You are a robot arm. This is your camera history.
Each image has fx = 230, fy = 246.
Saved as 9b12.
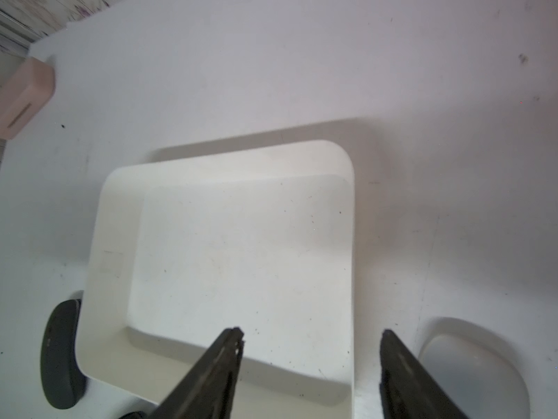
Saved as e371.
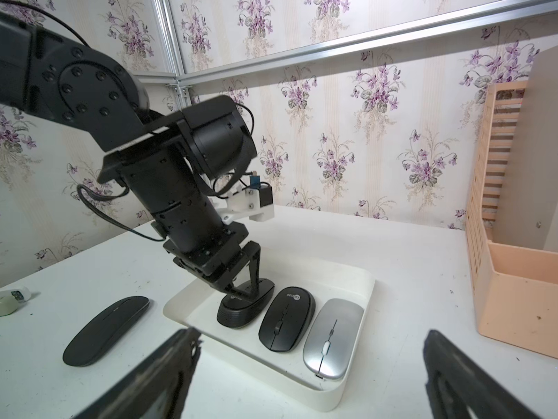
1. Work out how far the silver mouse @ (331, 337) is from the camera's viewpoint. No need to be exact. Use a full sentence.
In camera coordinates, the silver mouse @ (331, 337) has a depth of 0.28 metres.
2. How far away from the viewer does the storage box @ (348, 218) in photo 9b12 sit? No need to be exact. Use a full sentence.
The storage box @ (348, 218) in photo 9b12 lies at roughly 0.18 metres from the camera.
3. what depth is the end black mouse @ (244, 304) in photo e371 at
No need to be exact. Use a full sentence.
The z-distance from the camera to the end black mouse @ (244, 304) in photo e371 is 0.35 metres.
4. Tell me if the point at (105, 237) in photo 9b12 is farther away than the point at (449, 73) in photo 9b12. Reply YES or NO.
YES
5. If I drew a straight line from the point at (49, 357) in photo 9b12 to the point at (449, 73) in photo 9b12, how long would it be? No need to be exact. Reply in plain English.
Straight-line distance, the point at (49, 357) in photo 9b12 to the point at (449, 73) in photo 9b12: 0.48 metres.
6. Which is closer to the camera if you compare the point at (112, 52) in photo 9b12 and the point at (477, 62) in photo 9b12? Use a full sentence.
Measured from the camera, the closer of the point at (112, 52) in photo 9b12 and the point at (477, 62) in photo 9b12 is the point at (477, 62) in photo 9b12.
